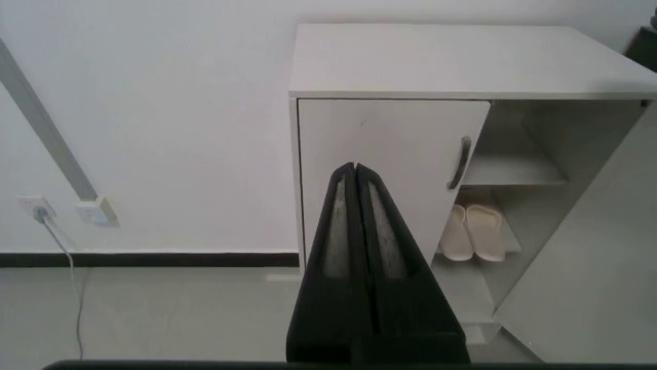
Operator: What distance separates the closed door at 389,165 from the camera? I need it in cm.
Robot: ~44.9 centimetres.
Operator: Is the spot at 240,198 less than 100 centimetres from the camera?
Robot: Yes.
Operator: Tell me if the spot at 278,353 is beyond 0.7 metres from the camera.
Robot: Yes.
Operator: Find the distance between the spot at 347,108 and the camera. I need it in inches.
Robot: ~15.3 inches.
